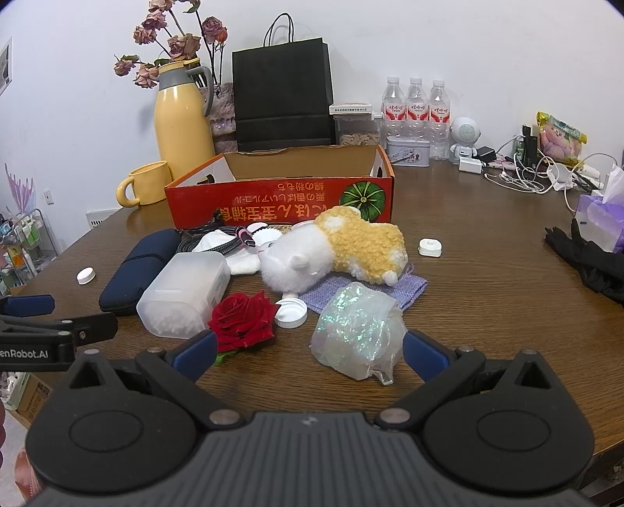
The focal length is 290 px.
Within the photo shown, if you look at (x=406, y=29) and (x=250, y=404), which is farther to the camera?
(x=406, y=29)

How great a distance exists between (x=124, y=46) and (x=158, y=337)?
3.704 ft

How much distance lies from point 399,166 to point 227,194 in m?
0.45

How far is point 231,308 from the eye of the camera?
0.22 m

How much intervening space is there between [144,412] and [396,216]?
0.41m

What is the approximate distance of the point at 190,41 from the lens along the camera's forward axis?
0.52 metres

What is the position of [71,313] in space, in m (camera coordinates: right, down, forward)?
(-0.296, 0.065, 0.266)

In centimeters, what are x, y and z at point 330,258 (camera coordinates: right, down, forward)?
(1.8, -0.2, 26.6)

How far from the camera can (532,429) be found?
1.59 inches

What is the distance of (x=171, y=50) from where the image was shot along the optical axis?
1.716 ft

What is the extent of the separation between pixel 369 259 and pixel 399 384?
0.11m

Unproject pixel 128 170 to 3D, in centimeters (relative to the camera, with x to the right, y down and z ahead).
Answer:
(-74.0, -36.6, 97.4)

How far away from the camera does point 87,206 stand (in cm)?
111.9

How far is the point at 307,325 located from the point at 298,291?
1.35 inches

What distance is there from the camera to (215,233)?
36.7cm

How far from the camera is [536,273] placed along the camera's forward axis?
0.889 ft

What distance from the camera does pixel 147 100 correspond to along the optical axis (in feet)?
2.65

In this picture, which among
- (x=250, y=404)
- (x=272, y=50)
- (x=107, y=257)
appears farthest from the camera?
(x=272, y=50)

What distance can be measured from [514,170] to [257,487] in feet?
2.89

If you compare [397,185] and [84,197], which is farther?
[84,197]

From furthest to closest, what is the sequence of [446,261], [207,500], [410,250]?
[410,250], [446,261], [207,500]

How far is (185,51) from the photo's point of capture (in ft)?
1.76

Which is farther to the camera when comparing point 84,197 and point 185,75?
point 84,197
